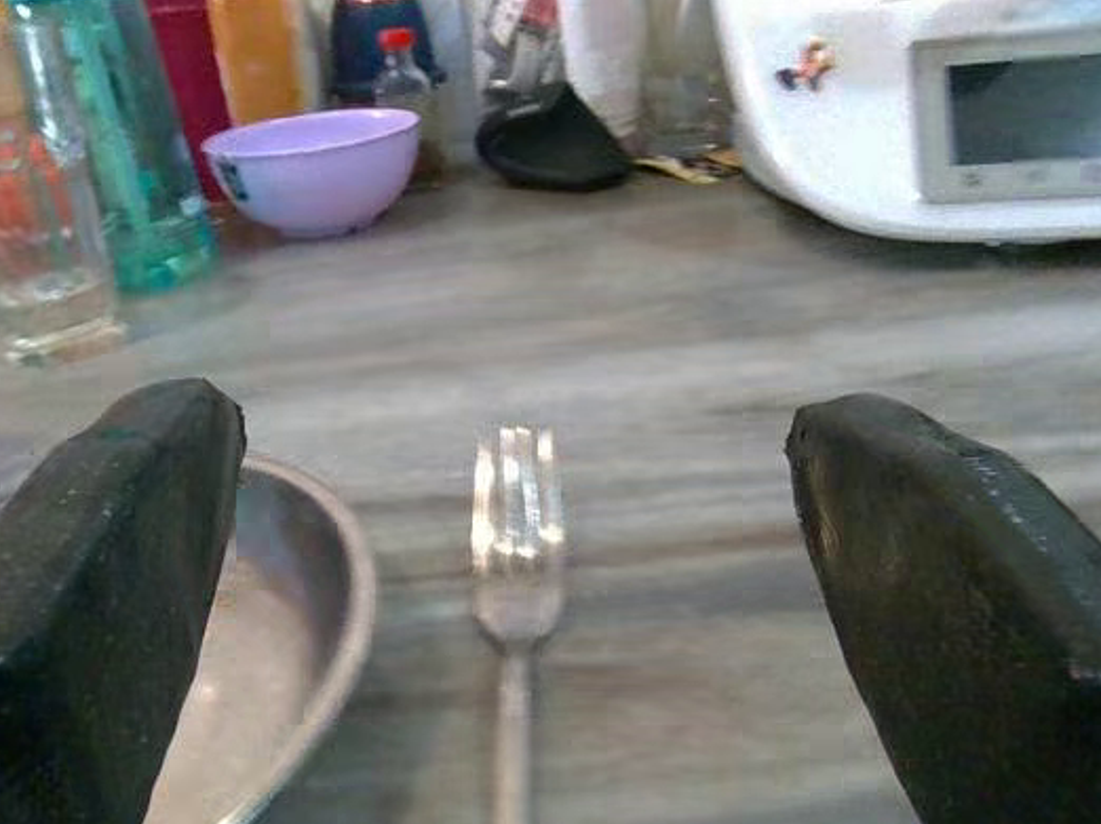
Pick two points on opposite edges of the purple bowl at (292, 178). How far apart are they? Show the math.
Physical span ≈ 12.0 cm
Edges: (223, 188), (413, 161)
Span in the image = √((413 − 223)² + (188 − 161)²) = 192 px
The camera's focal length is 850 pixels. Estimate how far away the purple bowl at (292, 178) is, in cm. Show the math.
Distance from the camera = focal length × physical span ÷ span in the image = 850 × 12.0 ÷ 192 = 53.1 cm
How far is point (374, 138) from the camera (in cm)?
51.1
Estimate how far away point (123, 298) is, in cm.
49.7
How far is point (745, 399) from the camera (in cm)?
30.7
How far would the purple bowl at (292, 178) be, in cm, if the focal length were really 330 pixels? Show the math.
Distance from the camera = focal length × physical span ÷ span in the image = 330 × 12.0 ÷ 192 = 20.6 cm
